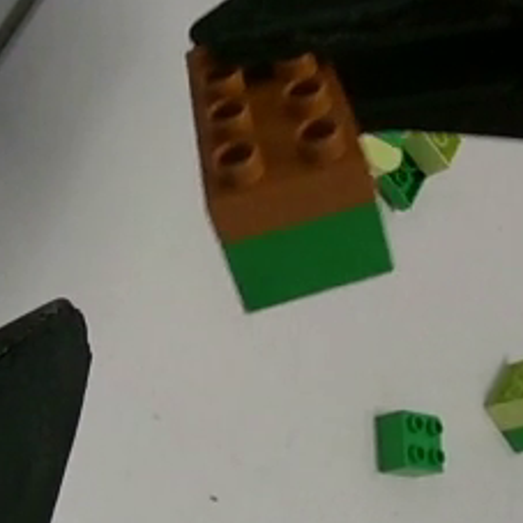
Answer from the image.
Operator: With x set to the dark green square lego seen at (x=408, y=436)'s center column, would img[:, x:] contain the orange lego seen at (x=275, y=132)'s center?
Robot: No
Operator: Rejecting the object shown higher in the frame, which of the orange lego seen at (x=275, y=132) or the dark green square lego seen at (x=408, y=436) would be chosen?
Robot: The dark green square lego
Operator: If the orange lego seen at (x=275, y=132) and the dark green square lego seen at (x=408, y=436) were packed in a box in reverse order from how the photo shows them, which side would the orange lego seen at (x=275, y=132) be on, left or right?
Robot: Right
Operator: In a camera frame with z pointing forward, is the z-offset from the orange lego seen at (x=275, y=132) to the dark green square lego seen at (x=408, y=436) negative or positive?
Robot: Positive
